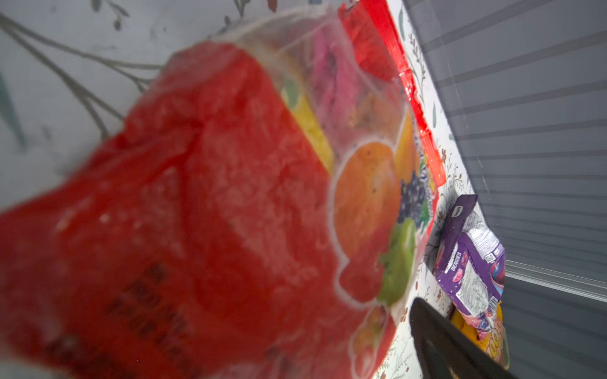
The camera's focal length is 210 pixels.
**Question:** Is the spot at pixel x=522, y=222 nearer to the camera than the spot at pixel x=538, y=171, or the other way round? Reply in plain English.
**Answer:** From the camera's viewpoint, the closer of the spot at pixel x=538, y=171 and the spot at pixel x=522, y=222 is the spot at pixel x=538, y=171.

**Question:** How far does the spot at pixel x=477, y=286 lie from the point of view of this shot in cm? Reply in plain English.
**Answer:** The spot at pixel x=477, y=286 lies at roughly 27.9 cm from the camera.

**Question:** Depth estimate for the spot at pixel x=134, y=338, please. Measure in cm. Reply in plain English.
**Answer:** From the viewpoint of this photo, the spot at pixel x=134, y=338 is 4.1 cm away.

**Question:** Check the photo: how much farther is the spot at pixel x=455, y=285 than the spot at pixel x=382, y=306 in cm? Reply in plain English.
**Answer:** Along the depth axis, the spot at pixel x=455, y=285 lies beyond the spot at pixel x=382, y=306 by 17.2 cm.

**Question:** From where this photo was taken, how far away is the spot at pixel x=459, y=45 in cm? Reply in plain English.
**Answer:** In camera coordinates, the spot at pixel x=459, y=45 has a depth of 25.3 cm.

